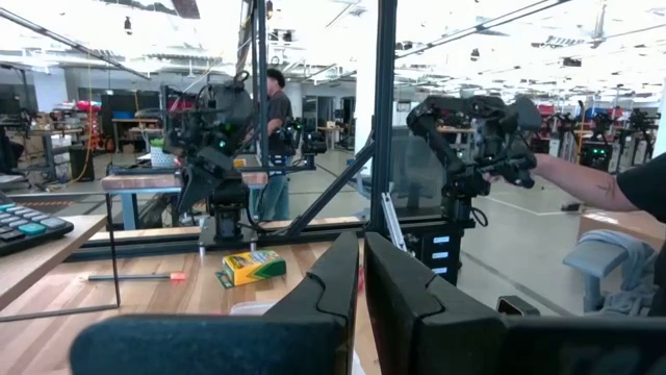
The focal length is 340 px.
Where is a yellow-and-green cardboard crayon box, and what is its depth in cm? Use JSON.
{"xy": [248, 267], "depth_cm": 59.0}
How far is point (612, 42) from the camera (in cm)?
395.7
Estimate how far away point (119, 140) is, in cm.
411.4
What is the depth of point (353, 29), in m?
4.00
